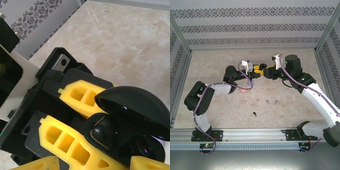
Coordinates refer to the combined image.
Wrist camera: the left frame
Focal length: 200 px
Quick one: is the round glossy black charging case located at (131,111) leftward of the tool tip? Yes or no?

no

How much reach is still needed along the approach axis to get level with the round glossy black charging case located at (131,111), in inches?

0.7 inches

